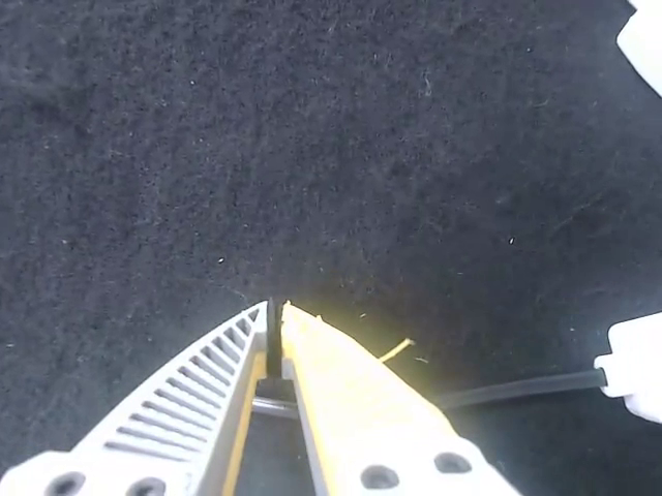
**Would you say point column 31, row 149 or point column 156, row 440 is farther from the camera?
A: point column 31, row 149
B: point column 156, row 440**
A

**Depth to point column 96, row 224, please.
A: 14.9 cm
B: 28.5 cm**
A

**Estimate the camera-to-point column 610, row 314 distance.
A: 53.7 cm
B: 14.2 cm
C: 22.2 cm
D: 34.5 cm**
B

